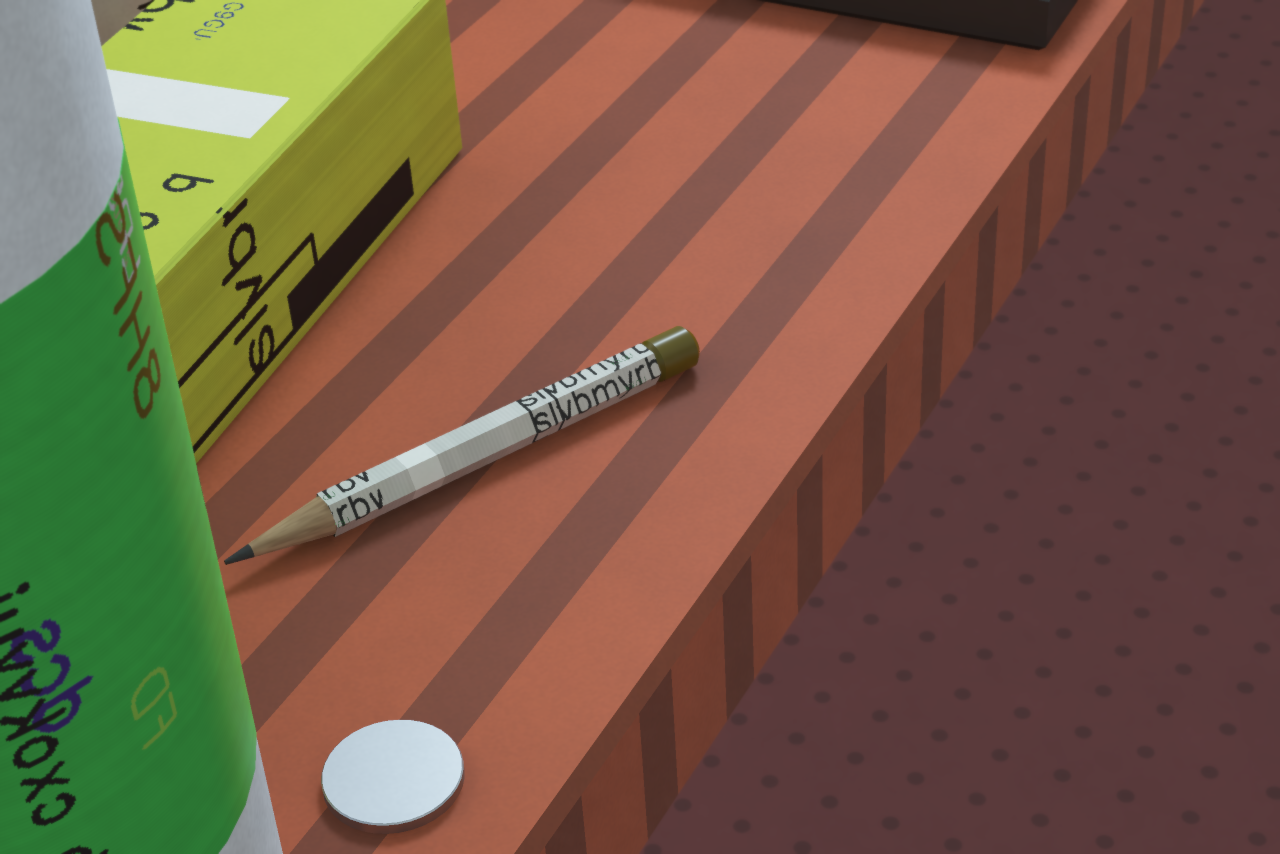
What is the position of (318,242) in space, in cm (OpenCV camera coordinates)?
(-5.4, -3.1, 36.8)

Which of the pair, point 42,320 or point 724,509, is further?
point 724,509

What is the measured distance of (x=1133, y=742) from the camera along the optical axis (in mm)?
1485

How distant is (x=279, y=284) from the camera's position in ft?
1.174

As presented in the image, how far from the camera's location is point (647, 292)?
37.6 centimetres

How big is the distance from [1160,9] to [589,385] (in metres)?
0.193

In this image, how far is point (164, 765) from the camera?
21.4 cm

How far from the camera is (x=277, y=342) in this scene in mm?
361

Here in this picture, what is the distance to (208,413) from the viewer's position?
0.344m

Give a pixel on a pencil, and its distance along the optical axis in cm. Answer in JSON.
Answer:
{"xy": [480, 442], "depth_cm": 33.6}

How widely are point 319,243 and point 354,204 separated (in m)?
0.013

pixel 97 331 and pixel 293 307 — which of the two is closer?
pixel 97 331

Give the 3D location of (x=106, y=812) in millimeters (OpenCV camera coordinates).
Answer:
(-51, 37, 209)

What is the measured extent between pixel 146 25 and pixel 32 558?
0.216m

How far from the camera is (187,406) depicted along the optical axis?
1.107 feet

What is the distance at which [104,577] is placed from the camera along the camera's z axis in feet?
0.648

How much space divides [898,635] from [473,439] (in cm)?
127.0

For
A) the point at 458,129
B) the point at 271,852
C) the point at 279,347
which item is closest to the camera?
the point at 271,852
